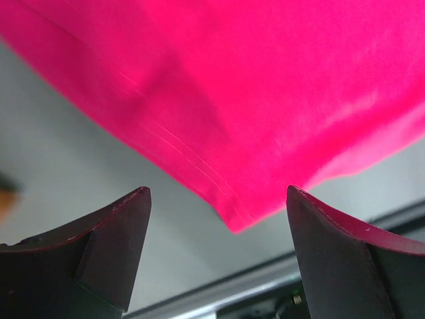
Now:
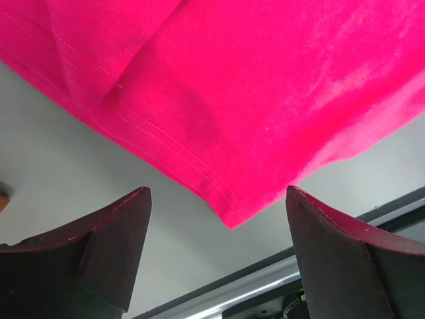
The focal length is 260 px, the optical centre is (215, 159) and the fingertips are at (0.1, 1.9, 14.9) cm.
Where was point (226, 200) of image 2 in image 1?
[232, 206]
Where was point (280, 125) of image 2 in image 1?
[290, 139]
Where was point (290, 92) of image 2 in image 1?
[303, 110]
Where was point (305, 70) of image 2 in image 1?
[319, 90]
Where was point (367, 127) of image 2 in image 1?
[372, 146]
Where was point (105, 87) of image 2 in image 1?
[127, 94]
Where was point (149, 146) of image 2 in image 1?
[162, 151]
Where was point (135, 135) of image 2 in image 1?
[150, 141]
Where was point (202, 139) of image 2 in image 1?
[215, 148]
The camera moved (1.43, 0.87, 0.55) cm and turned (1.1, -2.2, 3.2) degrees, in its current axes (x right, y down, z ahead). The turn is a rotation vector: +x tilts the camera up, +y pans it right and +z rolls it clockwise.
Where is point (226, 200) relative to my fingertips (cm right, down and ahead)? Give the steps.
In image 1: (232, 206)
Lens distortion: small
Without the rotation = (232, 206) rotated by (-1.1, 2.2, -3.2) degrees = (245, 210)
Disparity in x = 245 - 226 = 19 px
Pixels from centre = 245 - 215 = 30 px
Depth = (focal length · move right - pixels from centre · move ahead) / disparity = (260 · 1.43 - 30 · 0.55) / 19 = (371.8 - 16.5) / 19 = 355.3 / 19 = 18.7 cm
Right of the camera = (x - centre x) · depth / focal length = (226 - 215) · 18.7 / 260 = 0.8 cm
Down from the camera = (y - centre y) · depth / focal length = (200 - 159) · 18.7 / 260 = 2.9 cm
Offset = (right, down, depth) - fingertips = (0.8, 2.9, 18.7) - (0.1, 1.9, 14.9) = (0.7, 1.0, 3.8) cm
Between the fingers? no
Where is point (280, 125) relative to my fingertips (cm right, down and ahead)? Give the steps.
In image 1: (290, 139)
Lens distortion: small
Without the rotation = (290, 139) rotated by (-1.1, 2.2, -3.2) degrees = (300, 139)
Disparity in x = 300 - 280 = 20 px
Pixels from centre = 300 - 215 = 85 px
Depth = (focal length · move right - pixels from centre · move ahead) / disparity = (260 · 1.43 - 85 · 0.55) / 20 = (371.8 - 46.75) / 20 = 325.05 / 20 = 16.3 cm
Right of the camera = (x - centre x) · depth / focal length = (280 - 215) · 16.3 / 260 = 4.1 cm
Down from the camera = (y - centre y) · depth / focal length = (125 - 159) · 16.3 / 260 = -2.1 cm
Offset = (right, down, depth) - fingertips = (4.1, -2.1, 16.3) - (0.1, 1.9, 14.9) = (4.0, -4.0, 1.4) cm
Between the fingers? no
